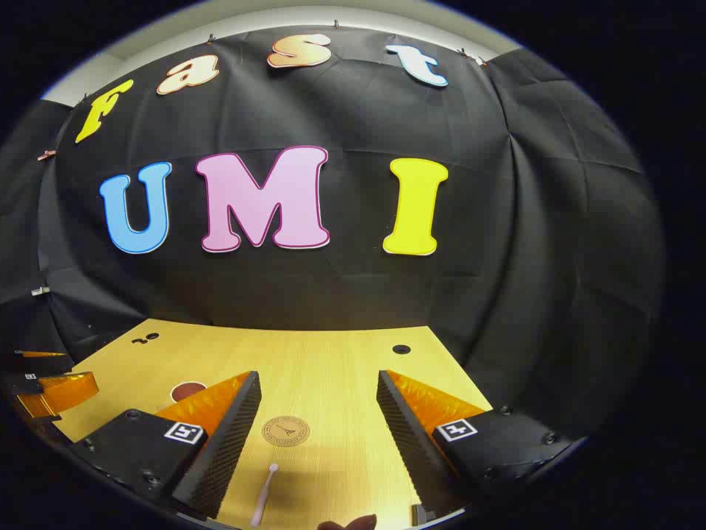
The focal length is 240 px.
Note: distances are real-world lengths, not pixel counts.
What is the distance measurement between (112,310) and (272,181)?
0.841 meters

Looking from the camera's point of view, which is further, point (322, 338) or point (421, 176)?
point (322, 338)

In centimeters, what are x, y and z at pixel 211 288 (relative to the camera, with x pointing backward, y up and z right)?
(-63.1, -8.3, -43.2)

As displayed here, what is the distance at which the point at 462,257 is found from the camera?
0.703 meters

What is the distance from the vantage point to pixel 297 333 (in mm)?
700

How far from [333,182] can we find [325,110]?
238mm

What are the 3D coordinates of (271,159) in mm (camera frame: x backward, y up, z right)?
(-532, 315, -198)

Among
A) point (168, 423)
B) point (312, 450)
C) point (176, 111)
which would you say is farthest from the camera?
point (176, 111)

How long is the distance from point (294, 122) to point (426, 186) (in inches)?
15.96

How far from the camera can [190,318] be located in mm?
657

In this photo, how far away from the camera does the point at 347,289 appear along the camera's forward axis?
693mm

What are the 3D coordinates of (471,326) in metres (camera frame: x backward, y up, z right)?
(-0.769, -0.245, 0.445)

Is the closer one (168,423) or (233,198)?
(168,423)

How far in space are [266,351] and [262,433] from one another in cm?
31.1

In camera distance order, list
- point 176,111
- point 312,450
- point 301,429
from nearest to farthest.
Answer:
1. point 312,450
2. point 301,429
3. point 176,111

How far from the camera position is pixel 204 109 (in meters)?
0.431

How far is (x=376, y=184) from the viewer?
60.0 cm

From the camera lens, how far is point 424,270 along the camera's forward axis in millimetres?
701

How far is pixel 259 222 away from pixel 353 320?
0.441 metres

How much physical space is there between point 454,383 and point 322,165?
26.64 inches

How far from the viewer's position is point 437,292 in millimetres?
733

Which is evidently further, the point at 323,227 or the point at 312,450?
the point at 323,227

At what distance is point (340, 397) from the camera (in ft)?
1.369
